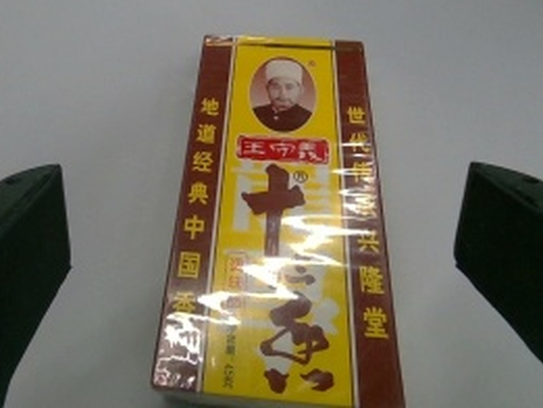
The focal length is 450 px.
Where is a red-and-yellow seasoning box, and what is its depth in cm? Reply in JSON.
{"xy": [277, 319], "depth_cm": 11.1}
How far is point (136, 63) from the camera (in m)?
0.193
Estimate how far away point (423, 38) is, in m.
0.197
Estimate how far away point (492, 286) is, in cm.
8.5
